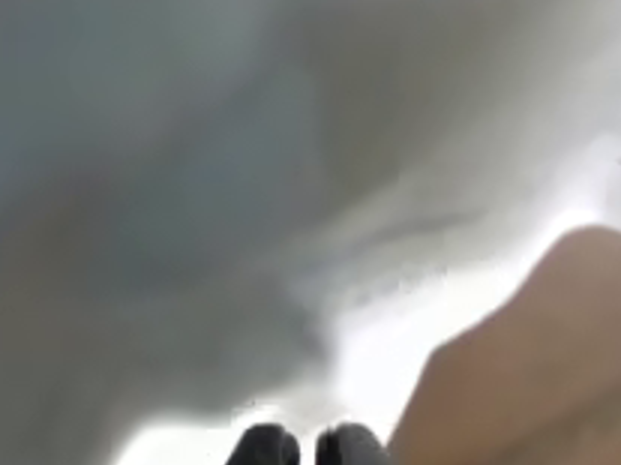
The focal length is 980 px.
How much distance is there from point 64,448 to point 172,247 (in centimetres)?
3.2

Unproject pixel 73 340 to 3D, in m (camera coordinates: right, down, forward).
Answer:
(-0.026, 0.011, 0.107)

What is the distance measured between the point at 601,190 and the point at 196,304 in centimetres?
4.3

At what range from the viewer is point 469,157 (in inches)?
3.72

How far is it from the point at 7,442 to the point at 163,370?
0.021 m

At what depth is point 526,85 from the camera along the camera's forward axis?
9.0 cm

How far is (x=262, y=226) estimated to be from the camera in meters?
0.099

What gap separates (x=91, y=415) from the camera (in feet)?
0.371

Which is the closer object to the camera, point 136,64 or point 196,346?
point 136,64

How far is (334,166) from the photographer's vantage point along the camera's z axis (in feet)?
0.312

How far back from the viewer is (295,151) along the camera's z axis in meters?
0.094

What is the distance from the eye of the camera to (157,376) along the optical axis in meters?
0.110

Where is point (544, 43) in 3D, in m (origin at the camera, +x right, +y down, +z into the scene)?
(0.021, -0.017, 0.088)

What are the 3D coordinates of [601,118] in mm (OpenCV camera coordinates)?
(28, -11, 93)

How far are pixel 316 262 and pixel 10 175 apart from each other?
32 millimetres

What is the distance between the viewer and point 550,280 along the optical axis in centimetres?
10.6

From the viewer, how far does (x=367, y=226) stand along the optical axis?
0.325 feet

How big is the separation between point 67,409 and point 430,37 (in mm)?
59
